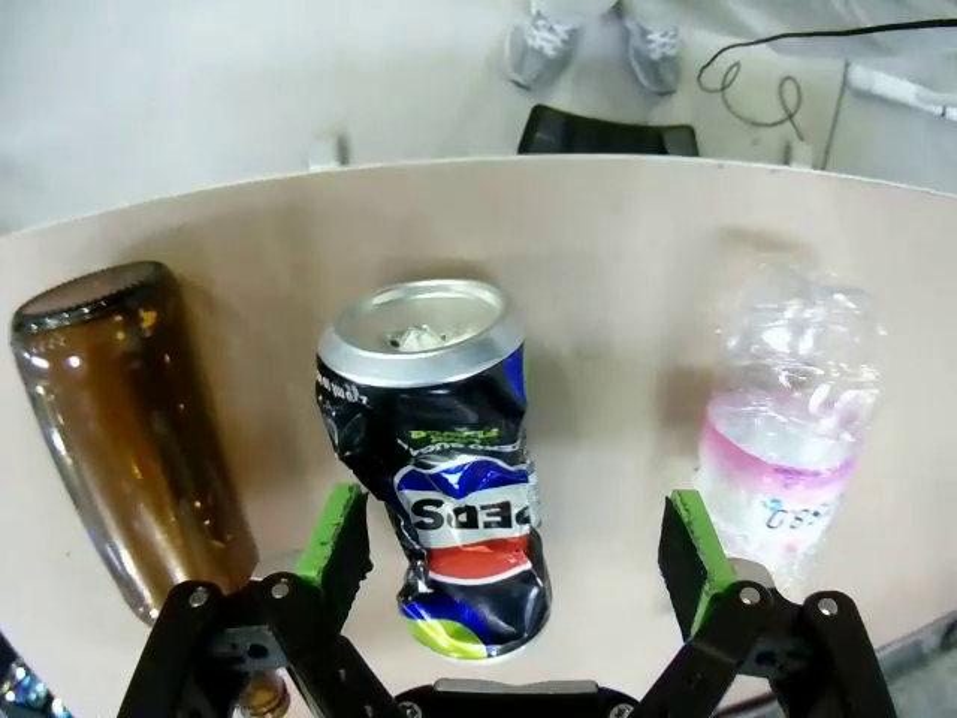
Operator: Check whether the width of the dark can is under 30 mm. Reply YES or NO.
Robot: NO
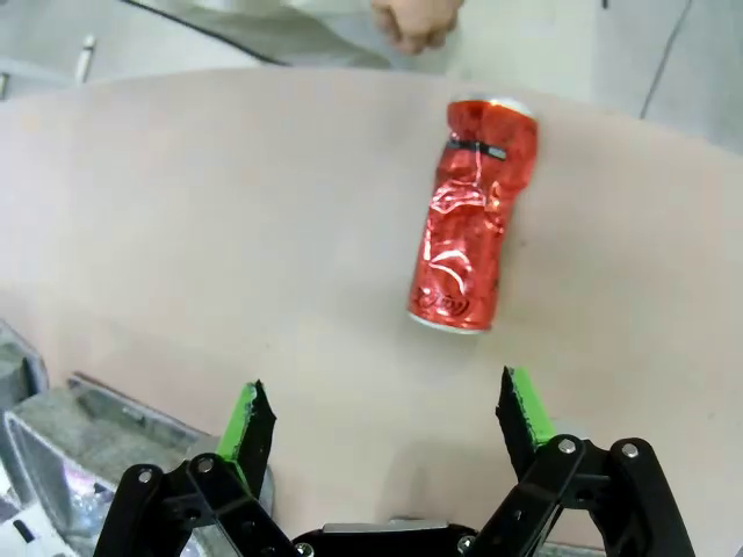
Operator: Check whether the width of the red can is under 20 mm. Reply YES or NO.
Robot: NO
